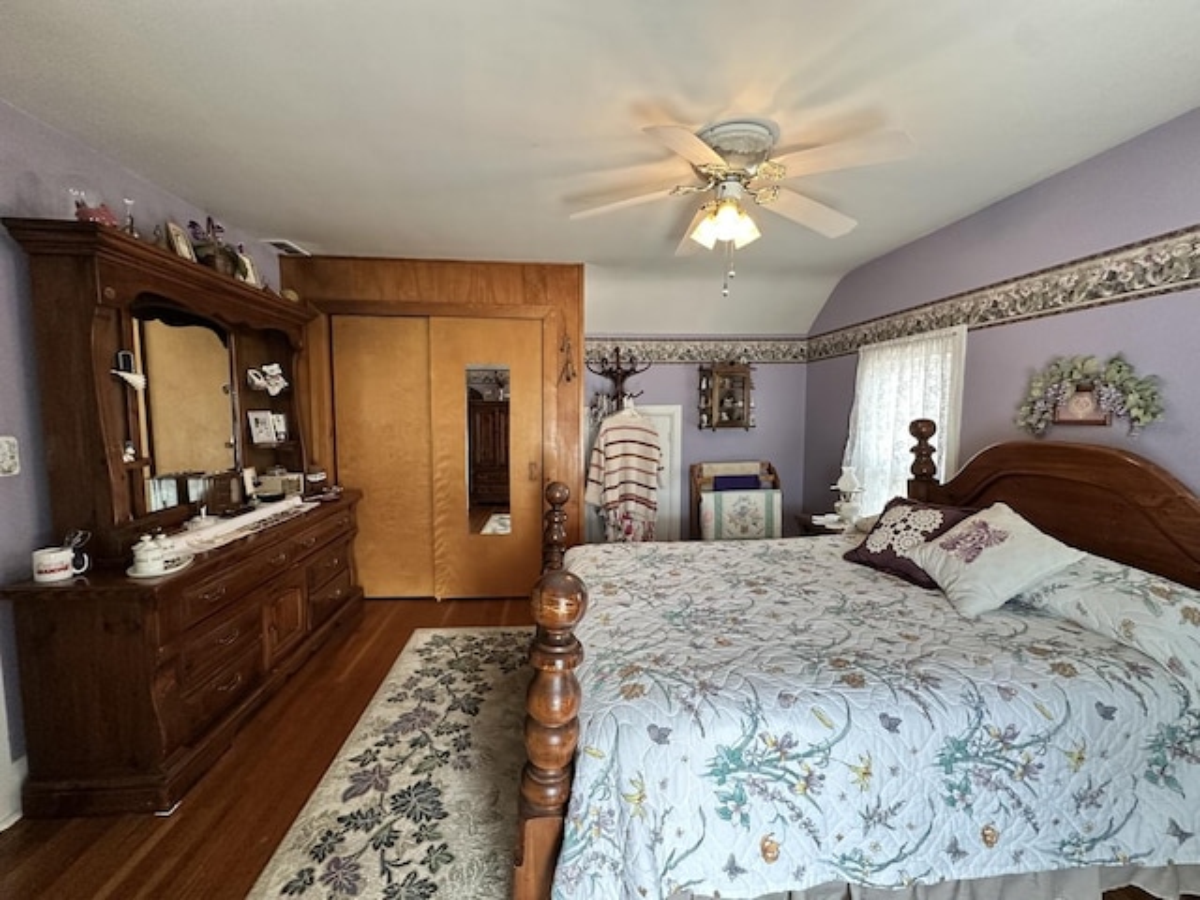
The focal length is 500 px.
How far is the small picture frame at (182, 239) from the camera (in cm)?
225.8
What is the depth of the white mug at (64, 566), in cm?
172.6
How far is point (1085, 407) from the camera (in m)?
2.086
